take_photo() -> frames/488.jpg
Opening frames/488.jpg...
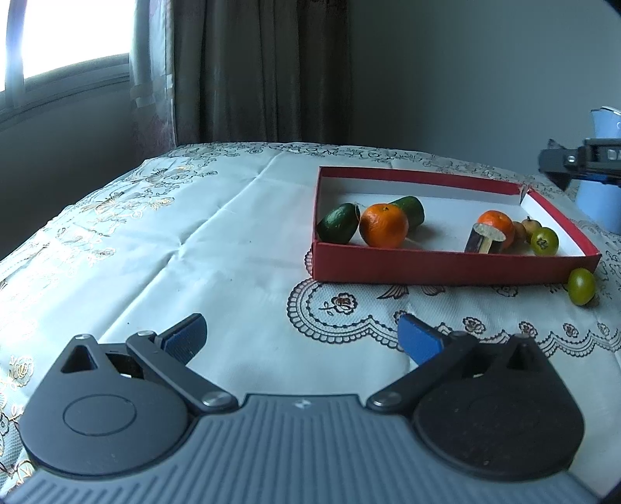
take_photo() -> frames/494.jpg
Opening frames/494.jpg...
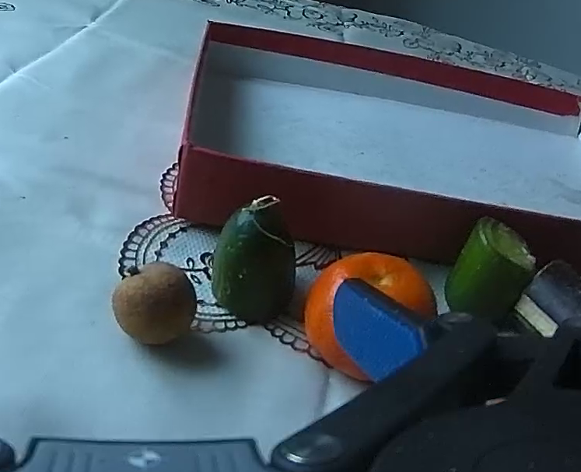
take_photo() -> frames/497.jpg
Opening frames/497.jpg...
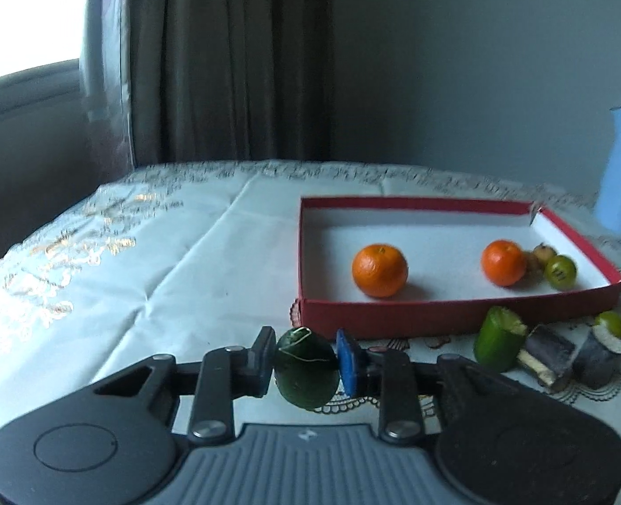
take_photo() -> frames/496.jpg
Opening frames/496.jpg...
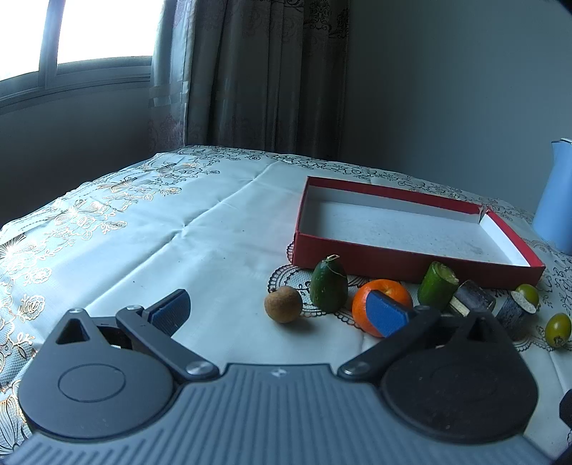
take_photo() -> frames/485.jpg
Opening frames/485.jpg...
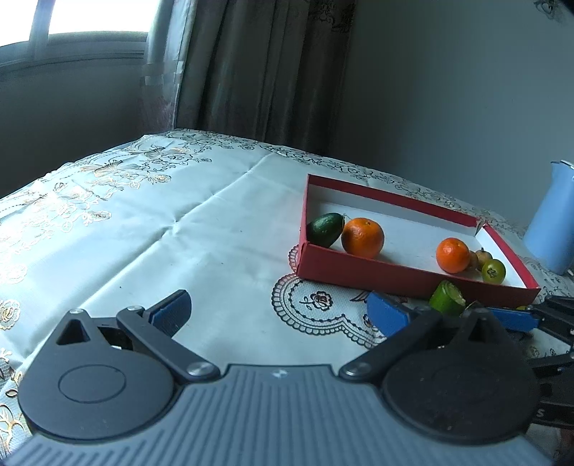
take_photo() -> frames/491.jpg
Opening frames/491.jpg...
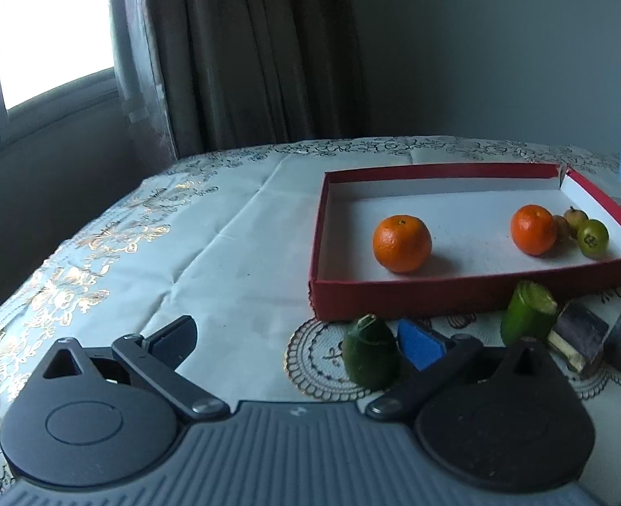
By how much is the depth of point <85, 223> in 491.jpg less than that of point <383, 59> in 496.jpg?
35.2 cm
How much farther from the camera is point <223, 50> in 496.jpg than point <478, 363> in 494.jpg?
55.6 cm
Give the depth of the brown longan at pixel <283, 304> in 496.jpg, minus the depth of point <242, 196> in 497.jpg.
-26.9 cm
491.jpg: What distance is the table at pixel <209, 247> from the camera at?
~28.7 cm
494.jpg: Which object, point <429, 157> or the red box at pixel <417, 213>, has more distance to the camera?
point <429, 157>
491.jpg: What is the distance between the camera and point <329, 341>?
~18.2 cm
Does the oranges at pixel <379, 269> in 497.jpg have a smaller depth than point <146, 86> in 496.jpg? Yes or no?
yes
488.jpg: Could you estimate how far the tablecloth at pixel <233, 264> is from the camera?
~23.8 cm
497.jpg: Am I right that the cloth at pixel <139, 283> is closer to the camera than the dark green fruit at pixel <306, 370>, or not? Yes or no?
no
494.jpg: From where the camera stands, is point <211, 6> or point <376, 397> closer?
point <376, 397>
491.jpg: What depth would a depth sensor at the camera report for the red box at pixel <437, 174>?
~31.0 cm
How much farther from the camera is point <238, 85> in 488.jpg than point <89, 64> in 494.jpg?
36.5 cm
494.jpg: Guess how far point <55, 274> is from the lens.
~19.7 cm
